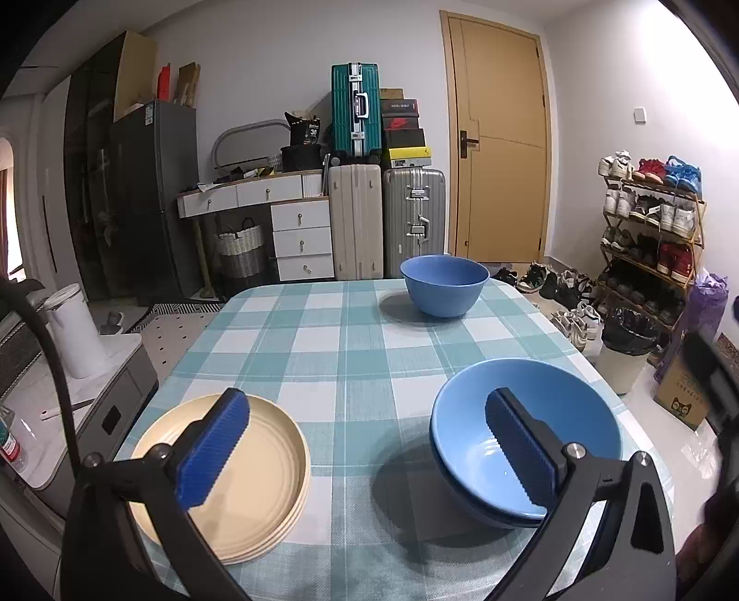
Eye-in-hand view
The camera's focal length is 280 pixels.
Tell me how far into the scene the spot at (265, 260) sits, measured from the camera. I need it in meters. Use a full sentence.
=> The depth of the spot at (265, 260) is 1.75 meters.
Depth of the spot at (552, 407) from the viewer, in meters? Use a full sentence.
=> In this image, the depth of the spot at (552, 407) is roughly 0.23 meters.
Distance from camera: which is greater, the spot at (289, 521) or the spot at (236, 177)? Use a full sentence.
=> Comparing the spot at (236, 177) and the spot at (289, 521), the more distant object is the spot at (236, 177).
Is the spot at (606, 255) nearer the camera than the spot at (249, 123), or is it the reverse? Use a full sentence.
=> Of the spot at (606, 255) and the spot at (249, 123), the lower depth value goes to the spot at (606, 255).
I want to know how far the spot at (191, 109) is from the camera. I need it in meters. Use a full sentence.
=> From the look of it, the spot at (191, 109) is 1.42 meters from the camera.
